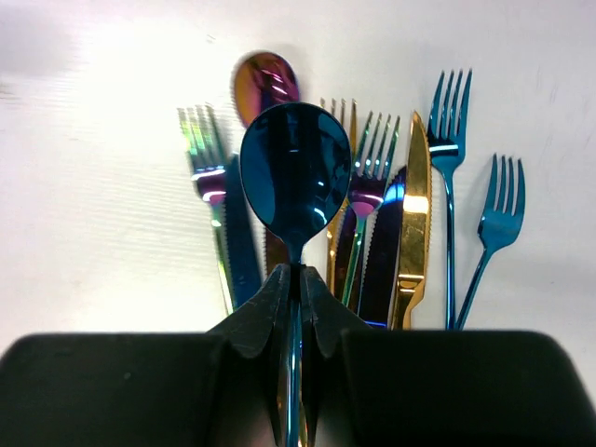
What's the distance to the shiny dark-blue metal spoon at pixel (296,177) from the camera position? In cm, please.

14.3cm or so.

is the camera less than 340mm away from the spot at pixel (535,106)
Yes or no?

yes

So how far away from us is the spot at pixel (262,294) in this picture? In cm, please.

Estimated at 10.7cm.

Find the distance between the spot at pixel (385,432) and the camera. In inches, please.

Looks like 1.3in.

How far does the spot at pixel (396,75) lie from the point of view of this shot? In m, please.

Its depth is about 0.224m.

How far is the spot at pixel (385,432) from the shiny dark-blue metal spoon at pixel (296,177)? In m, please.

Roughly 0.117m.

